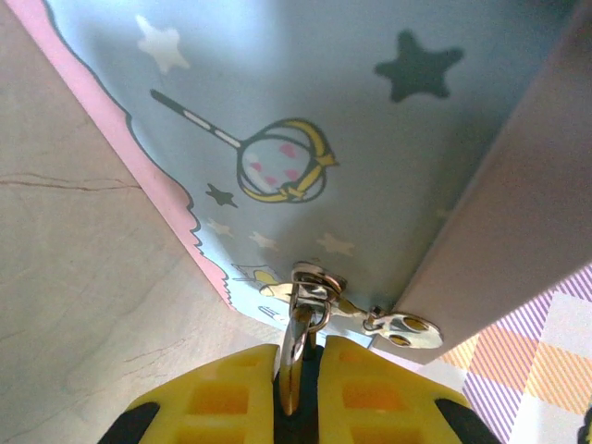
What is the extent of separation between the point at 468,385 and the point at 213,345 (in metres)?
0.602

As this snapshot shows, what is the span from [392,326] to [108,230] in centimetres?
6.4

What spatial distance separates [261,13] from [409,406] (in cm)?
6.4

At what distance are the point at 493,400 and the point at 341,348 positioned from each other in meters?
0.655

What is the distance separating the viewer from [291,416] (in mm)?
70

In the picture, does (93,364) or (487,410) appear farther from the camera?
(487,410)

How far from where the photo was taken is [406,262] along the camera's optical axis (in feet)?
0.191

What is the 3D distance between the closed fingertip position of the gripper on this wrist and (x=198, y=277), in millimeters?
46

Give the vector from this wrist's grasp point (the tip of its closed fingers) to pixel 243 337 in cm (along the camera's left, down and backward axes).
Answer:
(2.6, 2.5, -10.0)

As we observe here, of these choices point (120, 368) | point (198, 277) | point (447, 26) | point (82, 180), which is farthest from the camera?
point (198, 277)

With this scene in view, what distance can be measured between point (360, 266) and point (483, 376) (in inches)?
26.23

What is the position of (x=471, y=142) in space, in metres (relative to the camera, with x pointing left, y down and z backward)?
(-0.018, -0.008, -0.036)

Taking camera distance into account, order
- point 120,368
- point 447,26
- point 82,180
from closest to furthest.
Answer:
point 447,26
point 82,180
point 120,368

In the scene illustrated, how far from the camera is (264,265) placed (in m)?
0.089

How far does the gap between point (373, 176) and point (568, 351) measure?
715 millimetres

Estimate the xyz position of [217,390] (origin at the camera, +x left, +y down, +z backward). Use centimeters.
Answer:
(1.4, 3.2, -7.0)

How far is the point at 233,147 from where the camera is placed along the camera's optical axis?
52 mm

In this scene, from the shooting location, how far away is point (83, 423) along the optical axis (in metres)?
0.088

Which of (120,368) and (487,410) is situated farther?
(487,410)

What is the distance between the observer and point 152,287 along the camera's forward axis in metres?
0.097

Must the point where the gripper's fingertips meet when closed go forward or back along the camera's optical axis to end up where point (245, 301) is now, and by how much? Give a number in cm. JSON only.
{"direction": "forward", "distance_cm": 3.8}

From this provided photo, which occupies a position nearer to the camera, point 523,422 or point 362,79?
point 362,79

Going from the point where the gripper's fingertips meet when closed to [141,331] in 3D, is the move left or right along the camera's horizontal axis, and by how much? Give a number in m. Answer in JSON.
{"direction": "left", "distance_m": 0.042}

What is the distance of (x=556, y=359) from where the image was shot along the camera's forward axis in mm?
576

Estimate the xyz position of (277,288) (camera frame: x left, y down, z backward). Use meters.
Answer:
(0.004, 0.018, -0.099)

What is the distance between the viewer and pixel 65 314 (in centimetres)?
7.1

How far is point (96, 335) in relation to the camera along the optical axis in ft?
0.269
